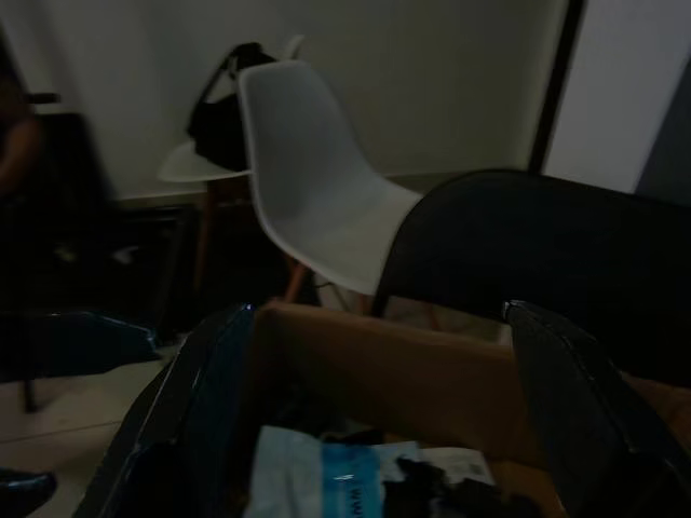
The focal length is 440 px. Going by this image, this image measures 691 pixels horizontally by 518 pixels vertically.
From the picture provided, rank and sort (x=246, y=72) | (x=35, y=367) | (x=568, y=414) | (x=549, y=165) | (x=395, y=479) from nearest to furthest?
1. (x=568, y=414)
2. (x=35, y=367)
3. (x=395, y=479)
4. (x=549, y=165)
5. (x=246, y=72)

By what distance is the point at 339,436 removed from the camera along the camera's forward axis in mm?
487

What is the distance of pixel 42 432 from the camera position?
991mm

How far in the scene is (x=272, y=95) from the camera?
3.211ft

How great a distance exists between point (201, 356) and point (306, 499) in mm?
374

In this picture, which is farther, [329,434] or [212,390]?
[329,434]

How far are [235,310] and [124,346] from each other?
0.091 meters

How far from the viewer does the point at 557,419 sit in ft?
0.272

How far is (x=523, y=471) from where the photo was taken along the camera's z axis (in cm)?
47.2

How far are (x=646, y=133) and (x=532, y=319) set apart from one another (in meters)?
0.432

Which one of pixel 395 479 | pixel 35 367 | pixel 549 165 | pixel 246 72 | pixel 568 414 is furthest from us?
pixel 246 72

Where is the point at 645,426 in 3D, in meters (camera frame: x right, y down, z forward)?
(0.047, 0.028, 0.069)

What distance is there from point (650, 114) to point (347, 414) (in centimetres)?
44.4

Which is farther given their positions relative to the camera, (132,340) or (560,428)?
(132,340)

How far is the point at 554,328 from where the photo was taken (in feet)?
0.294

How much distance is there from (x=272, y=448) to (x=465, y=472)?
20.4 centimetres

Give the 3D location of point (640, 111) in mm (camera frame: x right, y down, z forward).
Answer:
(287, -135, 428)

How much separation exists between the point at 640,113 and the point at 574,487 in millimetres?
463

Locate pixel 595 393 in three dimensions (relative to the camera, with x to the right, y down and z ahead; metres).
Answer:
(0.041, 0.024, 0.073)

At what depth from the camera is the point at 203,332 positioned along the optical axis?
8.8 cm

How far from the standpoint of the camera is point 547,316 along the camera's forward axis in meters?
0.097

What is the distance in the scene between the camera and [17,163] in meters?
0.996

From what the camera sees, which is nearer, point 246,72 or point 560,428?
point 560,428
